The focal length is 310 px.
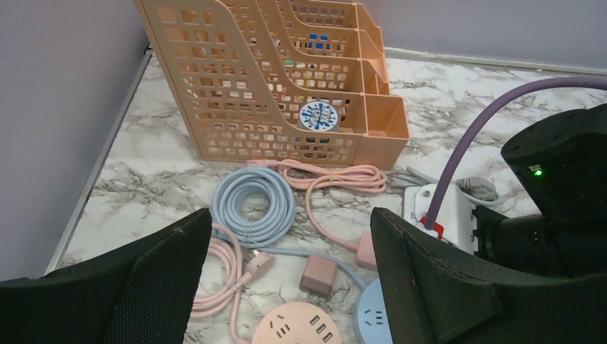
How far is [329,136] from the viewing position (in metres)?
0.448

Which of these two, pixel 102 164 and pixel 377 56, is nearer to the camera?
pixel 102 164

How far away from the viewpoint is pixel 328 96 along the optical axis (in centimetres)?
48.9

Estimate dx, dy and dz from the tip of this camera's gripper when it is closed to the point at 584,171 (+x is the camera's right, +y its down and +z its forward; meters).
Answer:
(0.182, -0.021, 0.044)

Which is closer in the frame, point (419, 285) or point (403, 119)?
point (419, 285)

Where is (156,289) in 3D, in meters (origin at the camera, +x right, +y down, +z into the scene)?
(-0.045, 0.034, 0.093)

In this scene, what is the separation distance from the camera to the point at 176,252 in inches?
4.19

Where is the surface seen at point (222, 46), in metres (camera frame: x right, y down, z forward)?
(-0.087, -0.133, 0.319)

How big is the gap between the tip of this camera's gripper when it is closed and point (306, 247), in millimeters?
310

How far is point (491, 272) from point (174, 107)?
0.580m

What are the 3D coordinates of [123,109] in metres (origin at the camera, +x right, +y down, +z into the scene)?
(-0.339, -0.123, 0.570)

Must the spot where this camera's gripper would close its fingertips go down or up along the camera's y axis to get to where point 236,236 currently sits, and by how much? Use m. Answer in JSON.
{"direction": "down", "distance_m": 0.062}

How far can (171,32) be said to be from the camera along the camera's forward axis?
30.6 centimetres

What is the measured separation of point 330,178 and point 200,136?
0.667 feet

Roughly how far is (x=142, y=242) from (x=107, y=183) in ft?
1.492

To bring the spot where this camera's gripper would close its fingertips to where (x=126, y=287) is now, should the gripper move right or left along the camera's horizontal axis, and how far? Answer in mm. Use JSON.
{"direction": "left", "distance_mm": 38}

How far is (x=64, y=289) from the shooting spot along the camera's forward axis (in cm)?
5.7

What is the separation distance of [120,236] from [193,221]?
388 millimetres

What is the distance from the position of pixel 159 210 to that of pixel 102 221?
0.080 m

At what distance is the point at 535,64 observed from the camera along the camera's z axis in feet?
2.253

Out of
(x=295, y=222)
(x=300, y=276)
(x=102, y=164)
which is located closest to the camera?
(x=300, y=276)

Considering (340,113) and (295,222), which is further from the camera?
(340,113)

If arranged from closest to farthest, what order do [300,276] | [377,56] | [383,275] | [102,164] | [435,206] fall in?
[383,275]
[435,206]
[300,276]
[102,164]
[377,56]

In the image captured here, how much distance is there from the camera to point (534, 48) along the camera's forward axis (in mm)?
671

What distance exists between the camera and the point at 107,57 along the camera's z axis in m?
0.549

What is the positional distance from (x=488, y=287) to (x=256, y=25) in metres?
0.398

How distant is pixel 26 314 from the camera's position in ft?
0.164
